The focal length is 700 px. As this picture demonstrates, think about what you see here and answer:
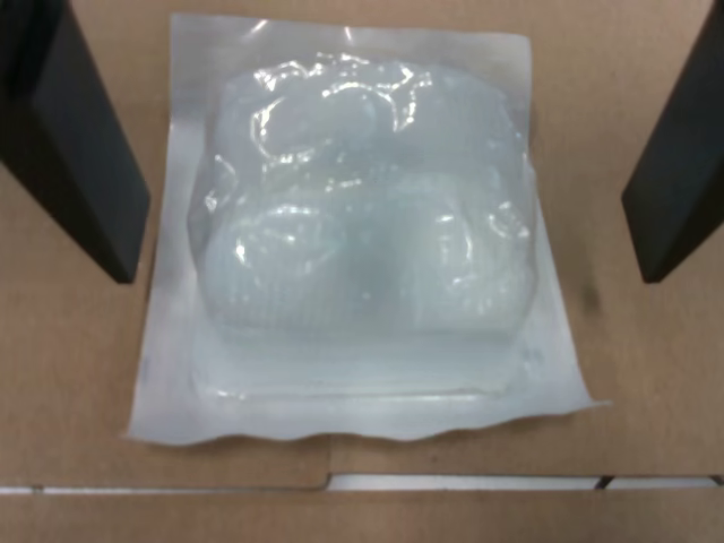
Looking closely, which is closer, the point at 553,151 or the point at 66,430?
the point at 66,430

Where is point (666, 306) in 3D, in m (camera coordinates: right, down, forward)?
(0.055, 0.007, 0.130)

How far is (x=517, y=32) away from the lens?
16.3 cm

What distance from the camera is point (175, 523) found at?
102 millimetres

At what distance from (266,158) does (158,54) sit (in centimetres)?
6.4

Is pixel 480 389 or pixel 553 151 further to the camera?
pixel 553 151

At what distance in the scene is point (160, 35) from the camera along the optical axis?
0.498 feet

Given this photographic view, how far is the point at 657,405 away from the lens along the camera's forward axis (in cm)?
11.9

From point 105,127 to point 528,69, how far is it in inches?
3.45

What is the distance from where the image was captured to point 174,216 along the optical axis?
0.418 feet

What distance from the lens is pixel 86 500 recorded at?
4.03 inches

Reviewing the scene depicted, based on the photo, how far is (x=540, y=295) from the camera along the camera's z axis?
127 millimetres

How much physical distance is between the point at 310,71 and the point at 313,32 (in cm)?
3.4

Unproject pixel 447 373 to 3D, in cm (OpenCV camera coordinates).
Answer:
(1.3, 1.6, 11.0)

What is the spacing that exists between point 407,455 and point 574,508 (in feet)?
0.088

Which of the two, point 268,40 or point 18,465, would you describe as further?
point 268,40

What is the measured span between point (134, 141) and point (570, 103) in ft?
0.302

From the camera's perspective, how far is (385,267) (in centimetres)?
9.6

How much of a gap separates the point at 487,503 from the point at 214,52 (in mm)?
96

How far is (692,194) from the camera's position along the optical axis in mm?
98

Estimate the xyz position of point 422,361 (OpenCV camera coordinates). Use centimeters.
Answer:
(0.9, 1.4, 10.7)
